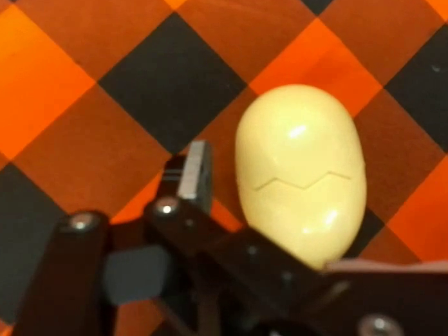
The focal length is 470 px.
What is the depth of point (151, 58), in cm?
18.5
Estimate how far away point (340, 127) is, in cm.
16.1
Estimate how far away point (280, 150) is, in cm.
15.6
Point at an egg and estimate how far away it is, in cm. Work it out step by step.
Position in the image: (300, 162)
Endpoints: (236, 182), (365, 171)
Span in pixels = √((365 − 236)² + (182 − 171)²) = 129 px
Actual span ≈ 4.5 cm
Distance = focal length × actual span ÷ span in pixels = 470 × 4.5 ÷ 129 = 16.4 cm
